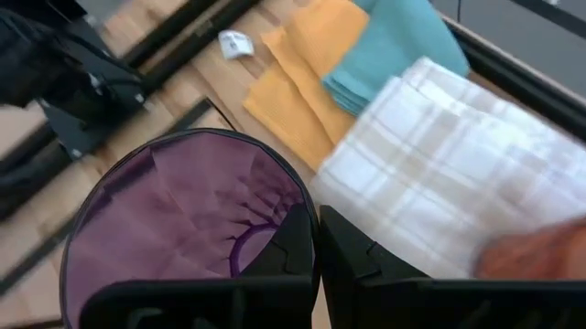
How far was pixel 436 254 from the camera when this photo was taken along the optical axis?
0.848ft

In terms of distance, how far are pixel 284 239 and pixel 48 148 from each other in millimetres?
469

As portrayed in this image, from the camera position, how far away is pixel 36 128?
1.388 ft

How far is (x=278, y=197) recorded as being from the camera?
5.01 inches

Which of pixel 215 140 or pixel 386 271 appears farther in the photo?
pixel 215 140

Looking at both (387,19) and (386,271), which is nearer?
(386,271)

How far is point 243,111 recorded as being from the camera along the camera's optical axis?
0.377 meters

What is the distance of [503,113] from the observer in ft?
0.905

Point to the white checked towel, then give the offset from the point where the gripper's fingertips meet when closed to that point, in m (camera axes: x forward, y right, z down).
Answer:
(467, 183), offset (0.154, 0.149, -0.003)

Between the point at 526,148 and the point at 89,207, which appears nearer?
the point at 89,207

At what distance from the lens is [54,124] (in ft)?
1.312

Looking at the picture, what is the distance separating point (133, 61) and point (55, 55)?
124 mm

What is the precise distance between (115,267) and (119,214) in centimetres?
2.0

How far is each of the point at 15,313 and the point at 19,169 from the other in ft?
0.583

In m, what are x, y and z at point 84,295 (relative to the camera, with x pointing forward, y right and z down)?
(0.100, -0.070, 0.044)

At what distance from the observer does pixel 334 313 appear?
0.266 ft

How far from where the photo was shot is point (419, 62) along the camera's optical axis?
30.5cm

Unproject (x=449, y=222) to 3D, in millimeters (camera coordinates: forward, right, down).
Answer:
(263, 142, 50)
